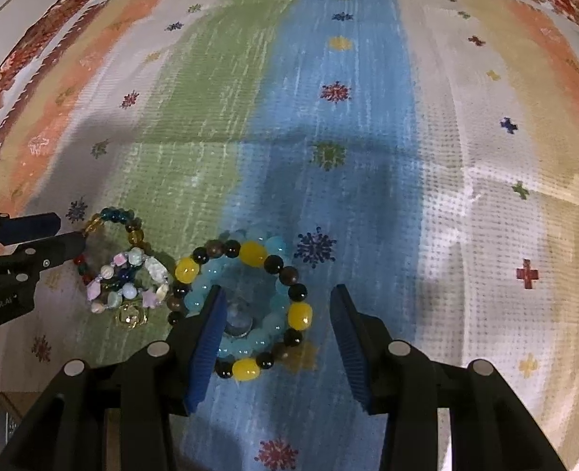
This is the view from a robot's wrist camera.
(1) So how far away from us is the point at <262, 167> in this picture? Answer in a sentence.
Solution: The camera is 18.0cm from the point at <262, 167>.
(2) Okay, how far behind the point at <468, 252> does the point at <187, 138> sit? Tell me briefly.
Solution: By about 4.8cm.
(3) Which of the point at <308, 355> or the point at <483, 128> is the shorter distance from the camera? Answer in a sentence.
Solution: It looks like the point at <308, 355> is nearer.
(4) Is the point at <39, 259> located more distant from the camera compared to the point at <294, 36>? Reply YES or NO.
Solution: NO.
